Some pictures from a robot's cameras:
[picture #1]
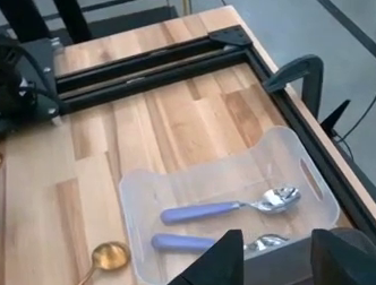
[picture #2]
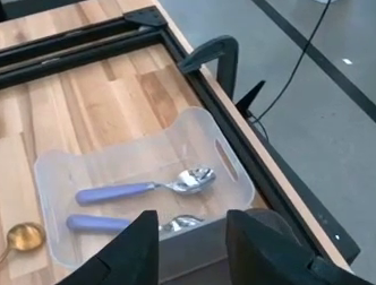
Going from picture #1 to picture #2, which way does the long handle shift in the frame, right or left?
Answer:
Left
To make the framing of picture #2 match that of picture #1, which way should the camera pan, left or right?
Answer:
Left
